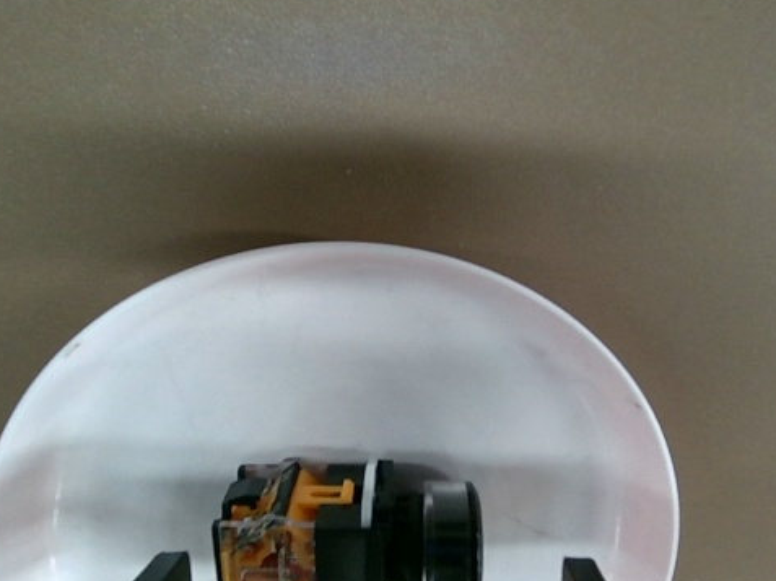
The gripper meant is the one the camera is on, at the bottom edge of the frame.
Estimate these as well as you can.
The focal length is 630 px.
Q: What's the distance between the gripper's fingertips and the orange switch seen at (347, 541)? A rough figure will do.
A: About 2 cm.
